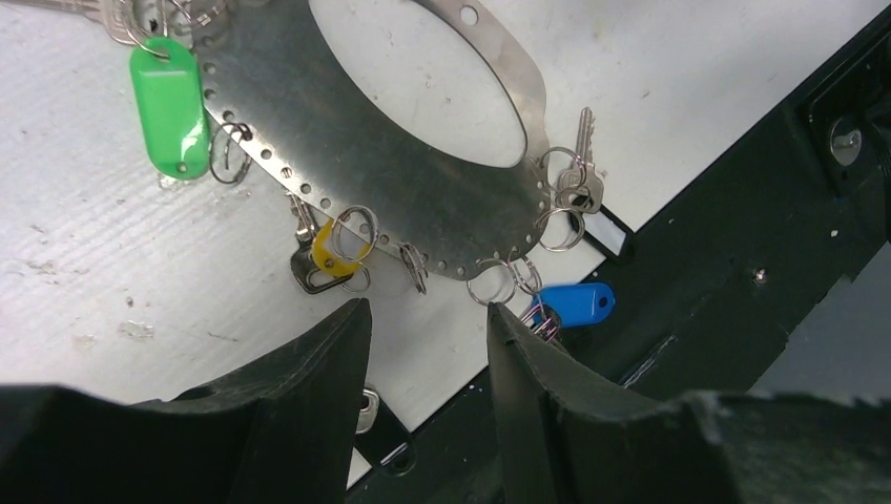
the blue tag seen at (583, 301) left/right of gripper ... right
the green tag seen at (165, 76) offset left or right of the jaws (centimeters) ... 9.6 to the left
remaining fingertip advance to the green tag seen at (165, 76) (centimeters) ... 7.0
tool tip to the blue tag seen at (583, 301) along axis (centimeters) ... 4.9
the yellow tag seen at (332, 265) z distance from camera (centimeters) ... 18.9
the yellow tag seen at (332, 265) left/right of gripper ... left
